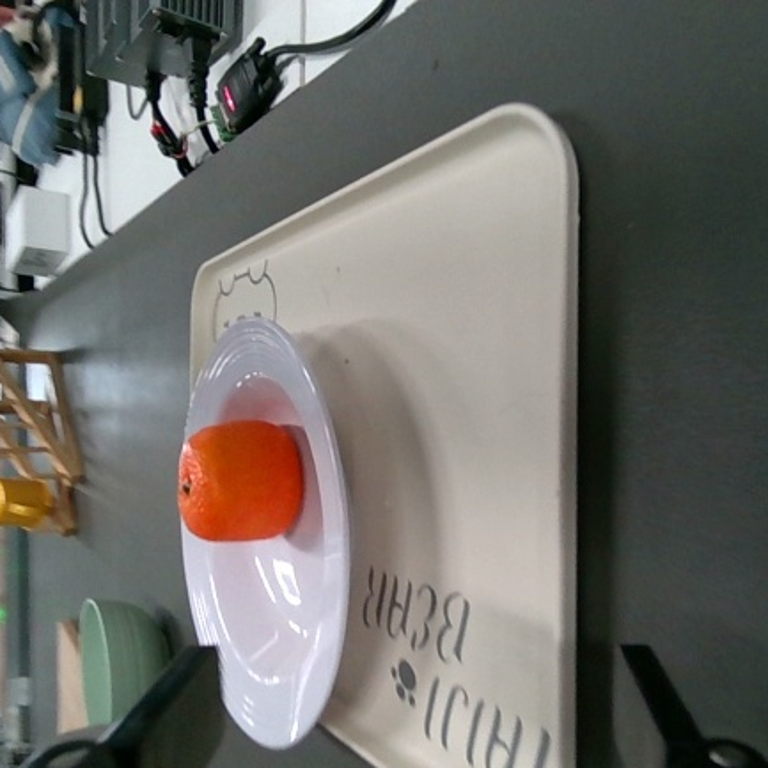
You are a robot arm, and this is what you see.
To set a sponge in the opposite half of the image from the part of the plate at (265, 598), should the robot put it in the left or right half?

Right

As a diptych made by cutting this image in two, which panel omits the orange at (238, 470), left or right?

Right

